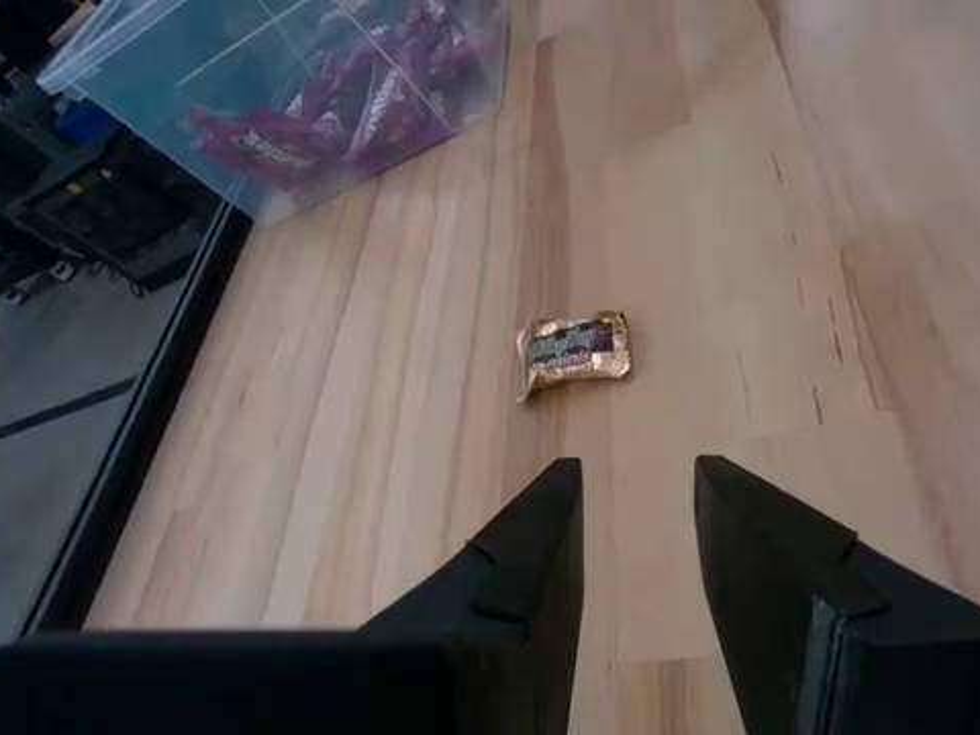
Input: What's the along-axis gap between the gripper tips and the single gold-wrapped candy? Answer in centimetres.
Output: 15.1
Input: By how much, and which way, is the single gold-wrapped candy off to the side of the gripper? Answer in centimetres. Positive means right.
Output: -0.8
